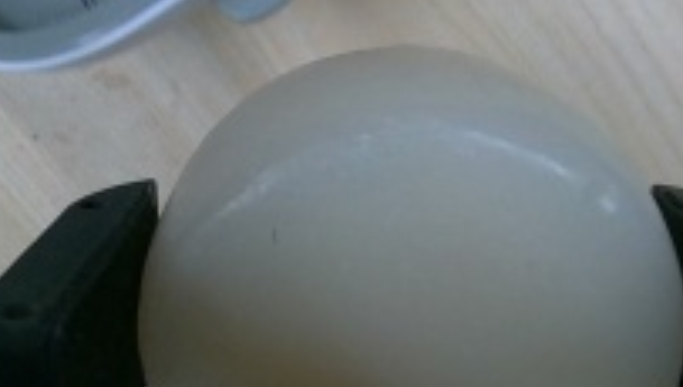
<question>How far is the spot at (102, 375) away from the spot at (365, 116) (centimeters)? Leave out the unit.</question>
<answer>3.9</answer>
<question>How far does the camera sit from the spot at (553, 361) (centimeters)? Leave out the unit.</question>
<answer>7.6</answer>
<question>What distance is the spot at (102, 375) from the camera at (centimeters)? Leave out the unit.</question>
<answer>7.7</answer>
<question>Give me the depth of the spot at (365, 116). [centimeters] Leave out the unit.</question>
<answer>7.0</answer>
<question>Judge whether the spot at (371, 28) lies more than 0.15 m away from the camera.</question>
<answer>Yes</answer>
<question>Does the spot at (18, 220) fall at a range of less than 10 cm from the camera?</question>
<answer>No</answer>
